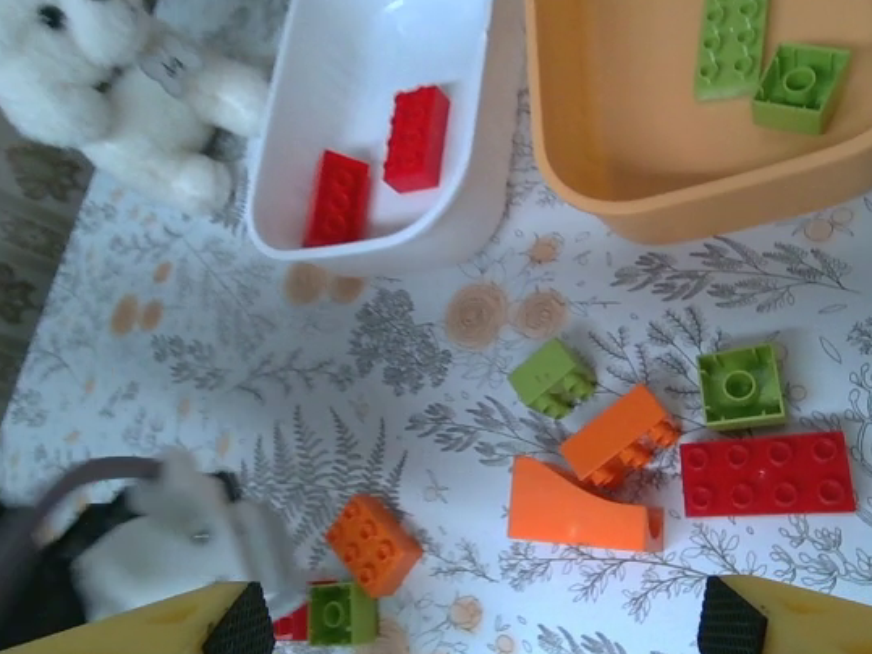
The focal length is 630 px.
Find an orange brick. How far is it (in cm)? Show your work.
Location: (368, 538)
Endpoints: (343, 512), (402, 579)
Size in the image = √((402 − 343)² + (579 − 512)²) = 89 px
True size ≈ 4.9 cm
Depth = focal length × true size ÷ size in the image = 630 × 4.9 ÷ 89 = 34.7 cm
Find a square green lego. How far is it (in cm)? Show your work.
Location: (342, 611)
Endpoints: (309, 614), (377, 614)
Size in the image = 377 − 309 = 68 px
True size ≈ 3.8 cm
Depth = focal length × true size ÷ size in the image = 630 × 3.8 ÷ 68 = 35.2 cm
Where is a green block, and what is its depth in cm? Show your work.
Location: (803, 83)
Endpoints: (790, 130), (809, 46)
Size in the image = √((809 − 790)² + (130 − 46)²) = 86 px
True size ≈ 3.7 cm
Depth = focal length × true size ÷ size in the image = 630 × 3.7 ÷ 86 = 27.1 cm
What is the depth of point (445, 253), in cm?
35.0
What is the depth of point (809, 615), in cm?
7.5
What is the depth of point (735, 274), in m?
0.300
